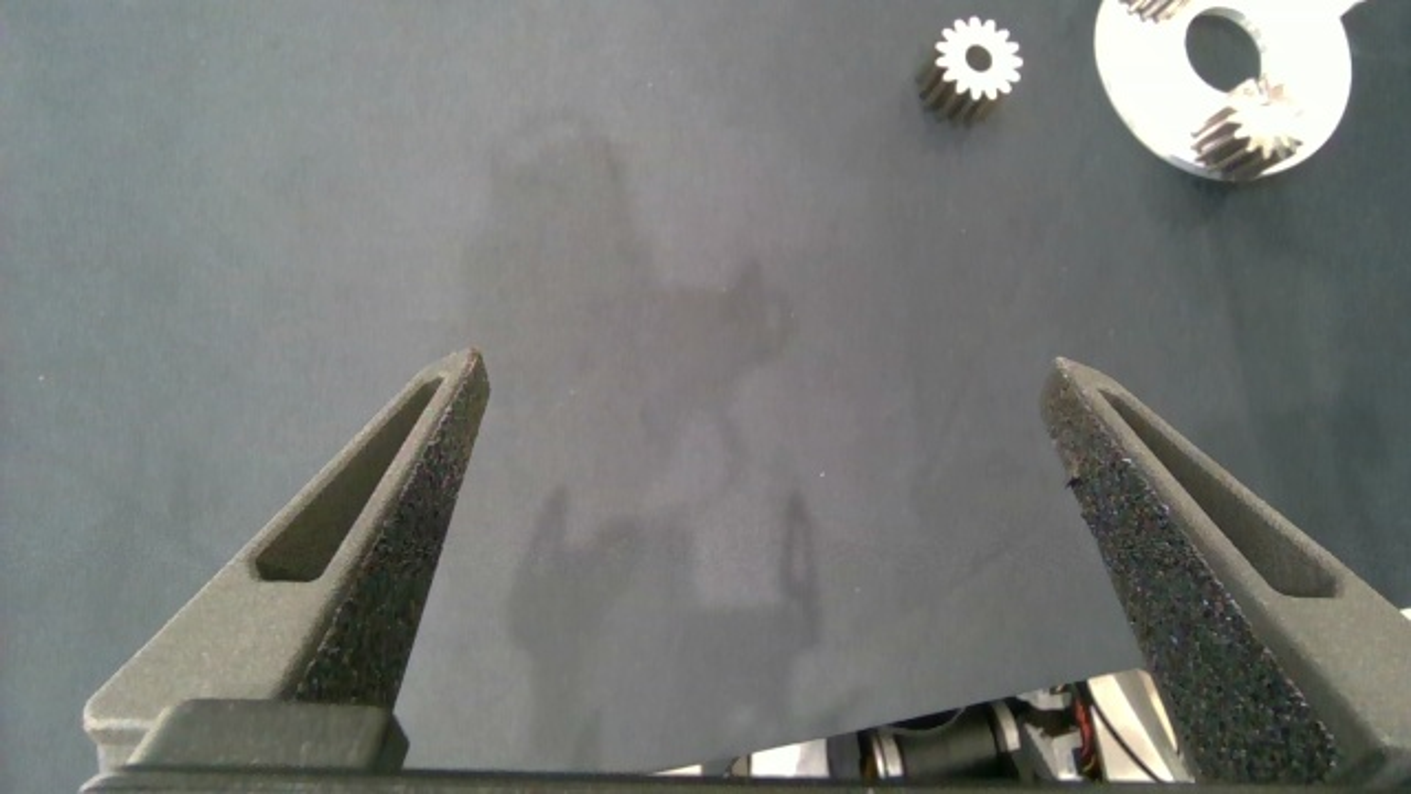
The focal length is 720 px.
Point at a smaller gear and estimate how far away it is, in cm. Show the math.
Position in the image: (966, 78)
Opposite edges: (936, 46), (1003, 96)
Size in the image = √((1003 - 936)² + (96 - 46)²) = 84 px
Real size ≈ 4.0 cm
Depth = focal length × real size / size in the image = 720 × 4.0 / 84 = 34.3 cm
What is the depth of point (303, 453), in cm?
30.4
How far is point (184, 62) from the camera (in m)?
0.32
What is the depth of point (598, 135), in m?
0.34
